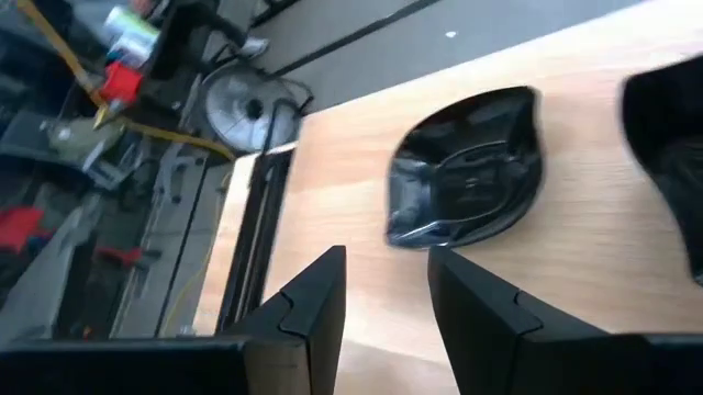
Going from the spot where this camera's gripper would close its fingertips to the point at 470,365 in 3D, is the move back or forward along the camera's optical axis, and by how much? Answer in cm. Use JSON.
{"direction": "back", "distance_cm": 3.3}

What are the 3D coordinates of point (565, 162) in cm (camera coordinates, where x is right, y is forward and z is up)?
(10.7, 18.3, 1.8)

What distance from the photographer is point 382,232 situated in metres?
0.246

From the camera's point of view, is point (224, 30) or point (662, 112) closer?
point (662, 112)

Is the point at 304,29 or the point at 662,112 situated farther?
the point at 304,29

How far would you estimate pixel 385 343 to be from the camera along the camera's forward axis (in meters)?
0.218

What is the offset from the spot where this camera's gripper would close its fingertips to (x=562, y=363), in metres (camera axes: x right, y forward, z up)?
(0.017, -0.062, -0.004)

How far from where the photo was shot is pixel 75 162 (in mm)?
2454

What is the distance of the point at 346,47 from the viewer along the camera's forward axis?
7.276 ft

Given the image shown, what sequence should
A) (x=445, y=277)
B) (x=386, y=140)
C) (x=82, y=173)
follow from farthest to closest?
(x=82, y=173) > (x=386, y=140) > (x=445, y=277)

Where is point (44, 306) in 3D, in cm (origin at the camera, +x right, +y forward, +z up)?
(-72.4, 81.3, -25.2)

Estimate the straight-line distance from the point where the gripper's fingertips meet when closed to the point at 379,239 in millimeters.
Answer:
137

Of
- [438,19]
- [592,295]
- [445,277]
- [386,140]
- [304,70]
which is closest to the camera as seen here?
[445,277]

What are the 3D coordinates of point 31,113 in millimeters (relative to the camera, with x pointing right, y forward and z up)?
(-2263, 2440, 582)

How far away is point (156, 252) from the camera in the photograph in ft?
9.721

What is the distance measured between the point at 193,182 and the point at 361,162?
9.796 feet

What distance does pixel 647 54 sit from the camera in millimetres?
176

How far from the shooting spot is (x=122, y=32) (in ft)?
5.967

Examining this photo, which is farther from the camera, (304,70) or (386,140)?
(304,70)

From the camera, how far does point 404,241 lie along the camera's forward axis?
0.680ft

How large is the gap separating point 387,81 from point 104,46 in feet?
5.538

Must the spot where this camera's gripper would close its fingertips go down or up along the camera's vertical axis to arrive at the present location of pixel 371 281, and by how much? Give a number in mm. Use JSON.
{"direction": "down", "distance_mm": 38}

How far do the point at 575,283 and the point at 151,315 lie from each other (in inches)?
122.18

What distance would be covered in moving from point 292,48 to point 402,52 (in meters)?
1.106

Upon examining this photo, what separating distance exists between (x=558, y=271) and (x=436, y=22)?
1.884 meters

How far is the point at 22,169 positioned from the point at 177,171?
41.47 inches

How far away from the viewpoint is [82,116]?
2.660 meters
